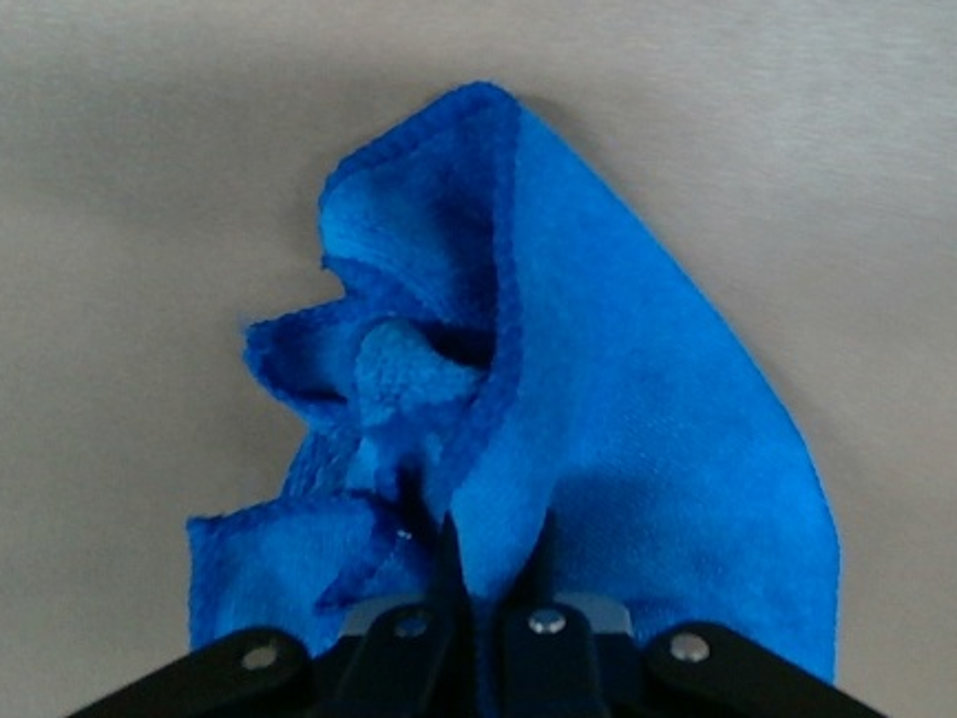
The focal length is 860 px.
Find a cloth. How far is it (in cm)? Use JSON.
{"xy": [518, 361], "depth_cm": 14.1}
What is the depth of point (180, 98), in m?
0.168
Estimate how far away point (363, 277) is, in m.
0.155
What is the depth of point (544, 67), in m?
0.167
